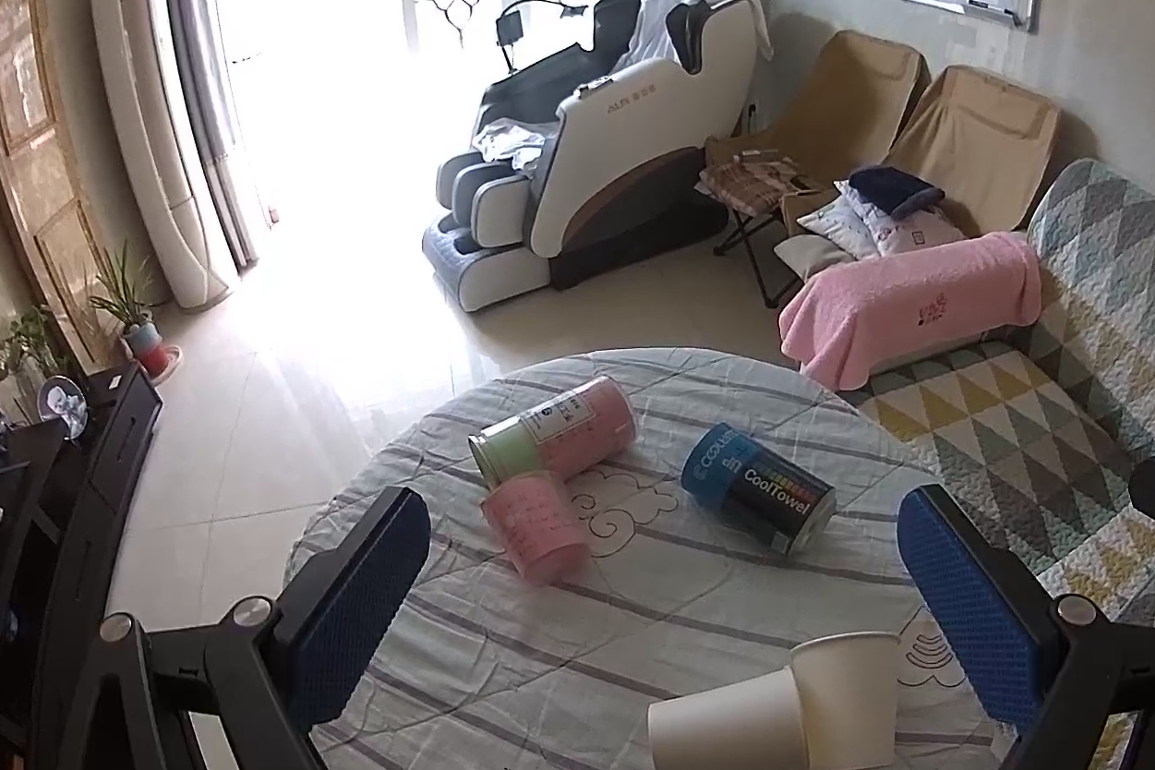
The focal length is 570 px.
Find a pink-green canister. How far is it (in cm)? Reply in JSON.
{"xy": [587, 425], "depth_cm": 46.0}
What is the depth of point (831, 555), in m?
0.41
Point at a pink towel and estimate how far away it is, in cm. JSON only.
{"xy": [859, 316], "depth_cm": 96.5}
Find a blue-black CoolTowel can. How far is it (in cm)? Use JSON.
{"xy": [730, 470], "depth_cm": 42.0}
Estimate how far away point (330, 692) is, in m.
0.06
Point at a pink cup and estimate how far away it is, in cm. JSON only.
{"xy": [531, 511], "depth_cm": 38.9}
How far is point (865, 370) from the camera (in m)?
1.00
